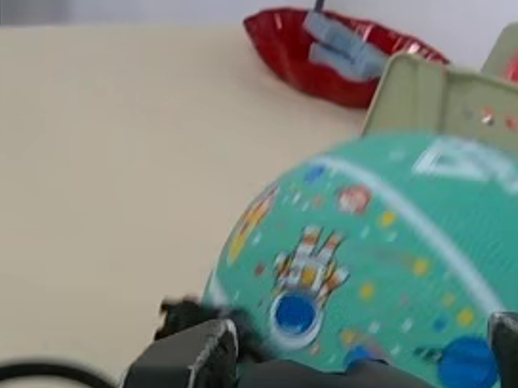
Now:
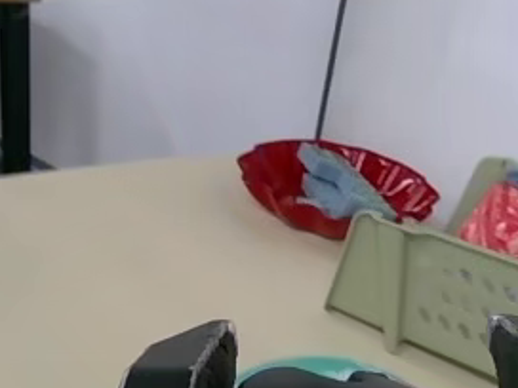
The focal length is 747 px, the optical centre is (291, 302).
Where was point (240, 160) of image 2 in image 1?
[247, 22]
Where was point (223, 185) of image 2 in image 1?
[224, 49]
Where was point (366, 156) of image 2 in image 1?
[373, 30]
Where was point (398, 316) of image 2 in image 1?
hidden
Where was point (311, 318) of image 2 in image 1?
hidden
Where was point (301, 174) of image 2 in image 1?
[309, 43]
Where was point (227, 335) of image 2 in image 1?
on the gripper
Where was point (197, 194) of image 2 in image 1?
[198, 59]
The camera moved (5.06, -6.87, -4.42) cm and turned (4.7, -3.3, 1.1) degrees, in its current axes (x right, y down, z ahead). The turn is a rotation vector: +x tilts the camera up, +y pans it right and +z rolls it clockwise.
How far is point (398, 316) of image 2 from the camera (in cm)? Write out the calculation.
In image 1: hidden, so can't triangulate
Estimated depth: about 60.4 cm
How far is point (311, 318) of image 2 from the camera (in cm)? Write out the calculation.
In image 1: hidden, so can't triangulate
Estimated depth: about 65.5 cm
